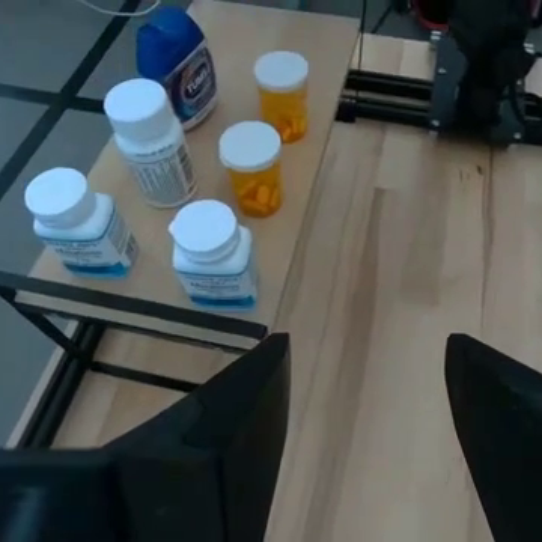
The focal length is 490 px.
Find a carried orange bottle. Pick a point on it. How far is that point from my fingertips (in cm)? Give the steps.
Where the fingertips would meet: at (376, 361), depth ≈ 11.0 cm
Carried orange bottle: at (279, 66), depth ≈ 39.8 cm
Forward = object depth − fingertip depth = 39.8 − 11.0 = 28.8 cm
Right of the fingertips ≈ -5.3 cm
Down from the fingertips ≈ -19.0 cm
Total distance = √(forward² + right² + down²) = √(28.8² + (-5.3)² + (-19.0)²) = 34.9 cm
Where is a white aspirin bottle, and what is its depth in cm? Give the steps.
Pixel: (213, 261)
Opposite edges: (172, 260), (250, 252)
Apparent span = √((250 − 172)² + (260 − 252)²) = 78 px
True span ≈ 4.9 cm
Distance = focal length × true span / apparent span = 490 × 4.9 / 78 = 30.8 cm
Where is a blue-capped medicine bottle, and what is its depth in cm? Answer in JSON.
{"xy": [175, 62], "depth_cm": 38.9}
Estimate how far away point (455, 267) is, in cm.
55.5
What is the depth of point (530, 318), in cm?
52.5
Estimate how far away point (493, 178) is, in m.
0.62
